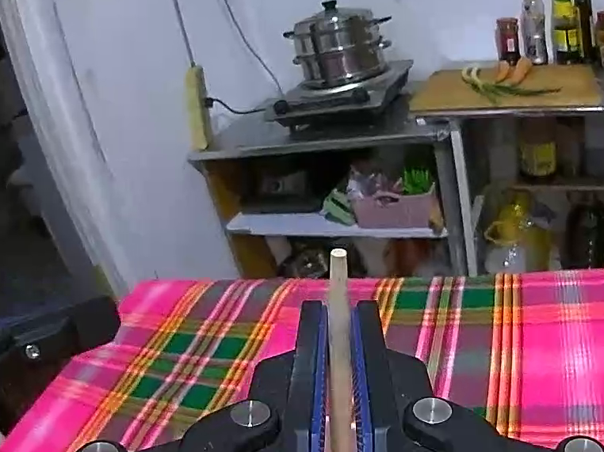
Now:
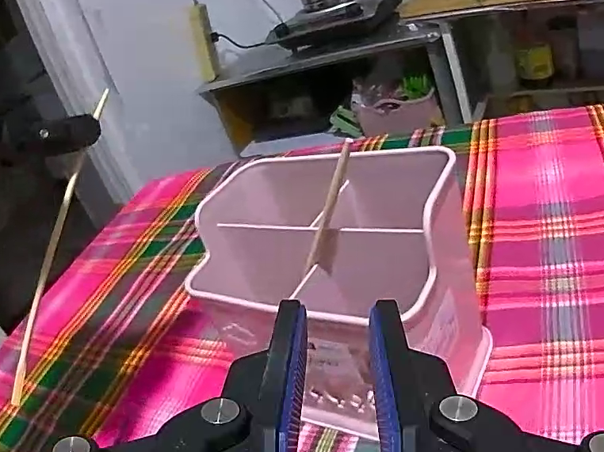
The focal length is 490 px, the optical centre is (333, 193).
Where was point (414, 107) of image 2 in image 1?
[413, 202]
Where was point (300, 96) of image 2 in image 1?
[293, 173]
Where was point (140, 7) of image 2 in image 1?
[135, 66]
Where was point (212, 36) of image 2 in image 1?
[207, 101]
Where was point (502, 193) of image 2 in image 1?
[529, 385]
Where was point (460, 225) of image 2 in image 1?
out of view
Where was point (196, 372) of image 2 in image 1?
out of view
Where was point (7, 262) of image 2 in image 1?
out of view
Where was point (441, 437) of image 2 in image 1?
on the gripper
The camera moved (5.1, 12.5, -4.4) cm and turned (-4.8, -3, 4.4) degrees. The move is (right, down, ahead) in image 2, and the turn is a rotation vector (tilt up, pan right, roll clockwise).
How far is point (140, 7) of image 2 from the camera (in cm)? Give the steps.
Match in image 1: (135, 66)
Lens distortion: too large to triangulate
Estimated depth ≈ 121.6 cm
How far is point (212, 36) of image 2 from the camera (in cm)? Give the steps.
Match in image 1: (207, 101)
Lens distortion: too large to triangulate
Estimated depth ≈ 141.2 cm
